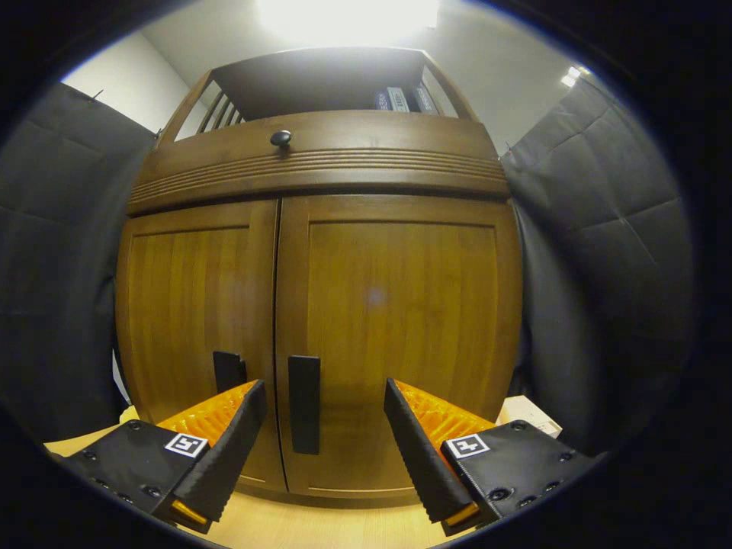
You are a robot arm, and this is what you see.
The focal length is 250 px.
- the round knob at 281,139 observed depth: 10in
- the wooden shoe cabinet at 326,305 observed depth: 10in
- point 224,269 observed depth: 9in
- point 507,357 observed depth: 9in
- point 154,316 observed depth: 9in
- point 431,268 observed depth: 10in
